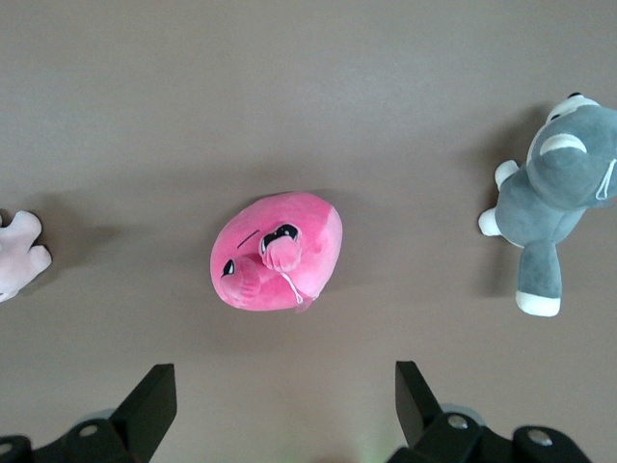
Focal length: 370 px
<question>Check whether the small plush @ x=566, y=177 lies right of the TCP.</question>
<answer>yes</answer>
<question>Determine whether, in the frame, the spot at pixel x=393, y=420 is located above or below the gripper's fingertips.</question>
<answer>below</answer>
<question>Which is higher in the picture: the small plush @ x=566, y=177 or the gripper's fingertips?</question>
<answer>the small plush @ x=566, y=177</answer>
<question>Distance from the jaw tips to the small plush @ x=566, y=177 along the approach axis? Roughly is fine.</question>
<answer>about 25 cm</answer>
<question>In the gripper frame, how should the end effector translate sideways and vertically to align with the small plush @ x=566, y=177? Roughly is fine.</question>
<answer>29 cm to the right, 9 cm up</answer>
